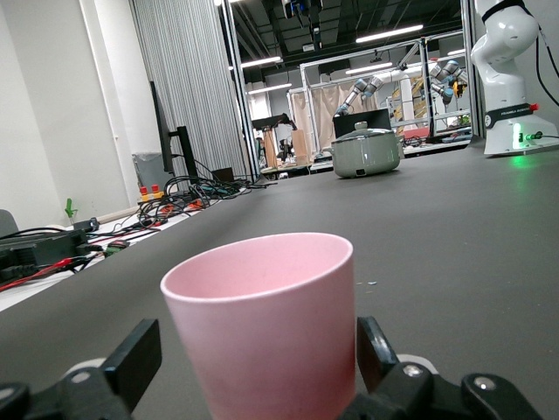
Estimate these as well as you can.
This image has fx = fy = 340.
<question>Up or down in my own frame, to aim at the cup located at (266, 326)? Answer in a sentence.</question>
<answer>Camera frame says up.</answer>
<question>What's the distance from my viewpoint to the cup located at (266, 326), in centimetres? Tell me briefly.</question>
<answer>Somewhere near 10.3 centimetres.</answer>
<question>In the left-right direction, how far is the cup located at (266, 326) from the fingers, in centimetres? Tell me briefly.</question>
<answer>About 0.6 centimetres right.</answer>
